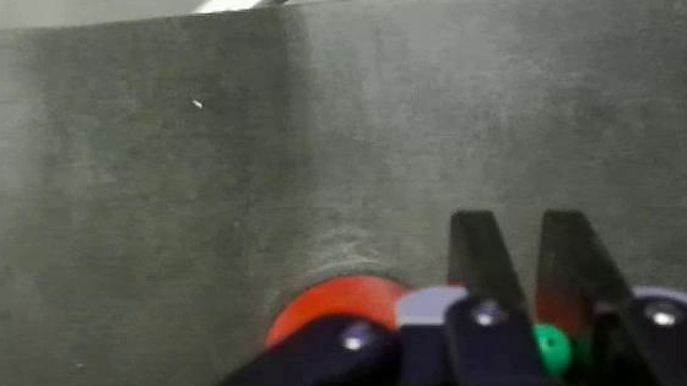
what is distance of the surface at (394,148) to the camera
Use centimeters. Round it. From where the picture was taken, the surface at (394,148) is about 36 cm away.
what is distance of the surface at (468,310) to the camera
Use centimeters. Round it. From where the picture was taken, the surface at (468,310) is about 13 cm away.
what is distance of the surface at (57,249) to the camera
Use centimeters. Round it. From where the picture was taken, the surface at (57,249) is about 35 cm away.
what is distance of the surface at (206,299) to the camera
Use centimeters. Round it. From where the picture was taken, the surface at (206,299) is about 36 cm away.
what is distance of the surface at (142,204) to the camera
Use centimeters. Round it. From where the picture was taken, the surface at (142,204) is about 35 cm away.
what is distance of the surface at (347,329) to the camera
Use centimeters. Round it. From where the picture was taken, the surface at (347,329) is about 12 cm away.
